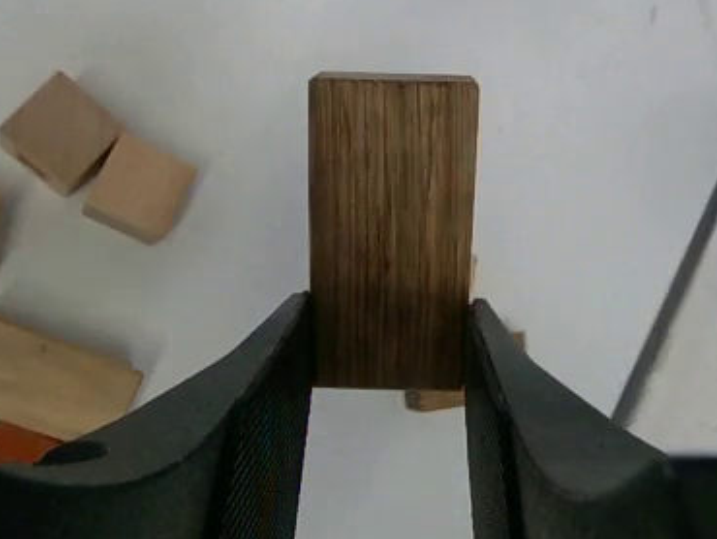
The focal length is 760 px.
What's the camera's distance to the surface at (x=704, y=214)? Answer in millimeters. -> 421 millimeters from the camera.
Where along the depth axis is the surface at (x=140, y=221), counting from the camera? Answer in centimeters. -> About 27.7 centimeters from the camera.
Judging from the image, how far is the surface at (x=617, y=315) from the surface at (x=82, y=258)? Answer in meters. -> roughly 0.261 meters
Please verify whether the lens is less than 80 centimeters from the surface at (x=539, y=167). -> yes
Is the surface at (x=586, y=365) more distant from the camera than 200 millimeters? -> yes
